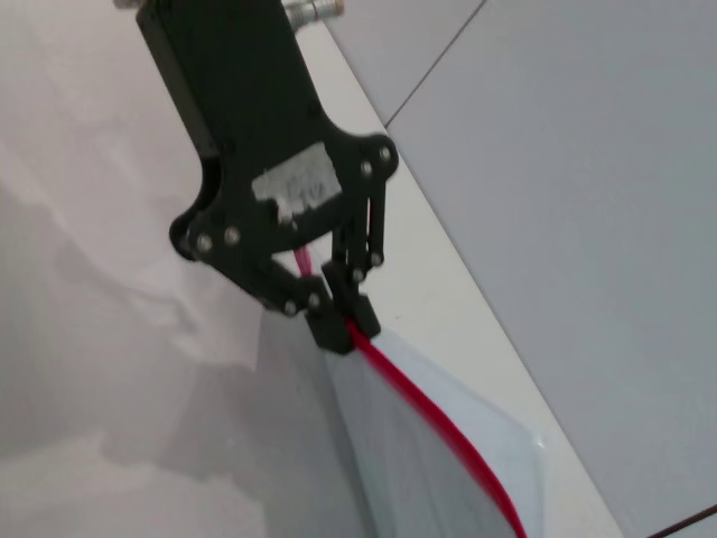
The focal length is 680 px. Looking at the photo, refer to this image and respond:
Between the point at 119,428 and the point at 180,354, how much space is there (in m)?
0.05

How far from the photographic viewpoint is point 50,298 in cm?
31.6

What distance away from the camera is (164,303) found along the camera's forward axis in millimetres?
352

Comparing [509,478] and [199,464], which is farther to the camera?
[509,478]

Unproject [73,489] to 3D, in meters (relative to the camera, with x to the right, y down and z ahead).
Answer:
(-0.116, 0.087, 0.272)

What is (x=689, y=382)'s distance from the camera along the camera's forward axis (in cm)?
42.2

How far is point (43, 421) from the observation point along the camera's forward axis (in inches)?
11.06

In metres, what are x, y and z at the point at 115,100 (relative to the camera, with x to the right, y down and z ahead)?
(-0.155, -0.106, 0.425)

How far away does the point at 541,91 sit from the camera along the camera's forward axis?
19.69 inches

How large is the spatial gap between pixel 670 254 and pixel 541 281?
0.10 meters

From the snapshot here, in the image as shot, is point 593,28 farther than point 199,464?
Yes

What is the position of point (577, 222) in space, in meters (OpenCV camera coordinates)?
(0.149, -0.034, 0.479)

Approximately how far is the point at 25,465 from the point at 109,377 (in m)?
0.05

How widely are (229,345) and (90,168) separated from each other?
126mm

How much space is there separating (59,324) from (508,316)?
330mm

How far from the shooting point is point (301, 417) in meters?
0.36

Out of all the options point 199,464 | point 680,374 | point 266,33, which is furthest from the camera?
point 680,374

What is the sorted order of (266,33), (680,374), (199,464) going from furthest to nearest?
(680,374), (199,464), (266,33)

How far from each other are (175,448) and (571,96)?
13.85 inches

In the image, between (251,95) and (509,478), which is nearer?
(251,95)

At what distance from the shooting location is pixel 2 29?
395mm

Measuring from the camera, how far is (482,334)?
20.00 inches

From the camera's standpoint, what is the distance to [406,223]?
1.788ft
